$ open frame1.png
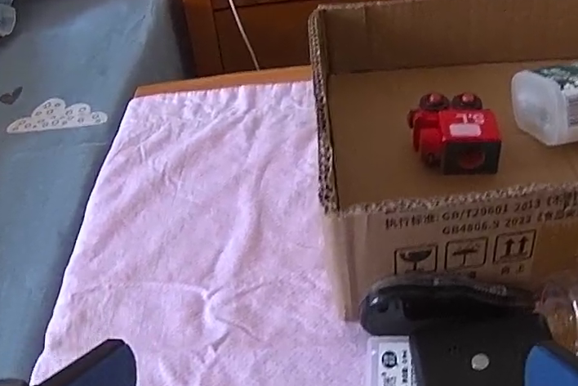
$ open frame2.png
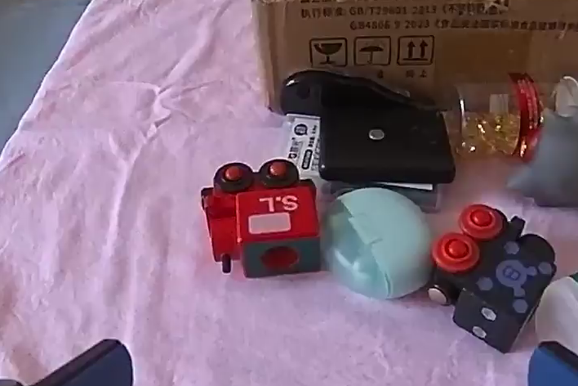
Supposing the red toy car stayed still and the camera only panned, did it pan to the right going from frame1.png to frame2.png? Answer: yes
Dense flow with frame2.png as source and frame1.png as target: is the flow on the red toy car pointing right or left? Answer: right
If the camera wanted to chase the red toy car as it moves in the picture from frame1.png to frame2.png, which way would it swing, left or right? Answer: left
